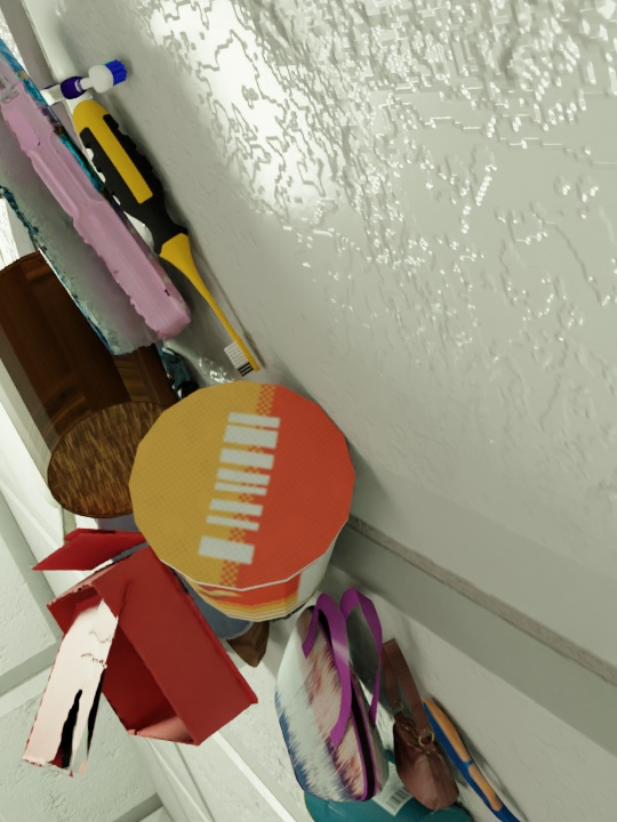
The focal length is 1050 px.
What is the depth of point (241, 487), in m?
0.575
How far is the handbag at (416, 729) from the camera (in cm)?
69.4
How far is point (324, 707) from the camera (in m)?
0.672
